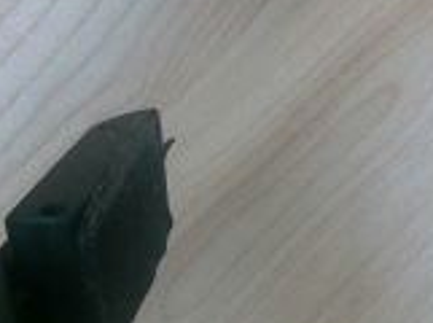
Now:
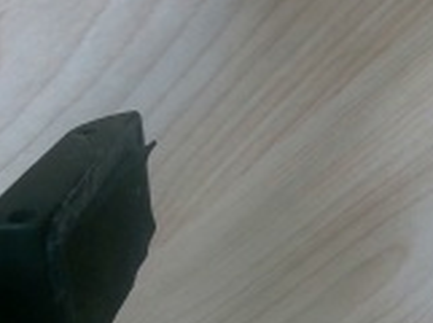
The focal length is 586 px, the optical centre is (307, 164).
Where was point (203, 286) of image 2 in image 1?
[216, 140]
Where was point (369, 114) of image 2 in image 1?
out of view
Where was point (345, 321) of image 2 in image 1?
[349, 158]
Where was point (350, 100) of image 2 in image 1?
out of view
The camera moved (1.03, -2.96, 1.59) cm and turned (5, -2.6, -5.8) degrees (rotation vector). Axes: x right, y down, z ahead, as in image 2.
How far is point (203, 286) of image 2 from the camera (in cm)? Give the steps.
Match in image 1: (216, 140)
Lens distortion: small
With the camera's turn undone = (216, 140) rotated by (-5, 2.6, 5.8) degrees = (243, 183)
Disparity in y = 183 − 286 = -103 px
Pixels from centre = 183 − 164 = 19 px
Depth = (focal length × move down − pixels from centre × move ahead) ÷ disparity = (586 × (-2.96) − 19 × 1.59) ÷ (-103) = (-1734.56 − 30.21) ÷ (-103) = -1764.77 ÷ (-103) = 17.1 cm
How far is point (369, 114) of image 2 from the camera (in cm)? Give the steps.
Match in image 1: out of view, so can't triangulate
Depth by eye ≈ 17.5 cm
